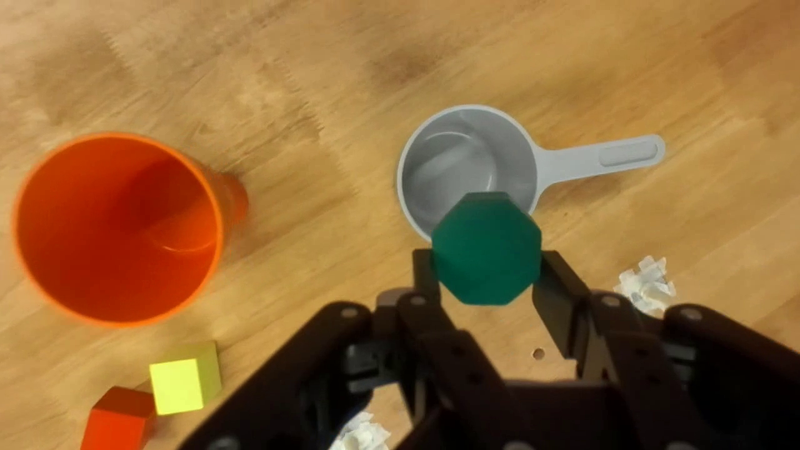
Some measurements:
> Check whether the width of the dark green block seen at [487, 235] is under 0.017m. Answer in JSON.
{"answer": false}
